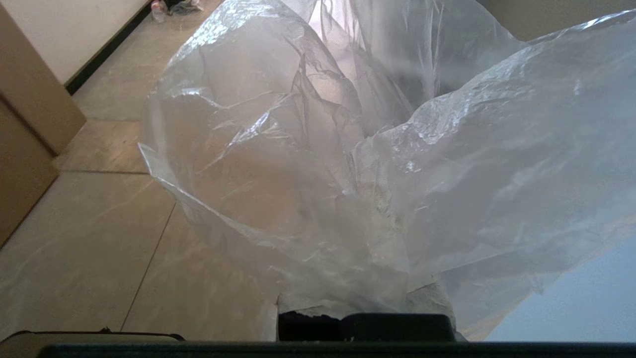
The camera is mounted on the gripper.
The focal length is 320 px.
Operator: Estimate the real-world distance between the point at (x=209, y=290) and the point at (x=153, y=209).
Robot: 306 millimeters
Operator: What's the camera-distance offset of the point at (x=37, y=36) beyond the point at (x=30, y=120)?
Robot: 209 millimeters
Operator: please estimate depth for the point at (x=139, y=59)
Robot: 1424 millimeters
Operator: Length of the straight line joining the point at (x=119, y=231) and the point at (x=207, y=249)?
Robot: 250 millimeters
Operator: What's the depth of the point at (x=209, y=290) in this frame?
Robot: 723 millimeters
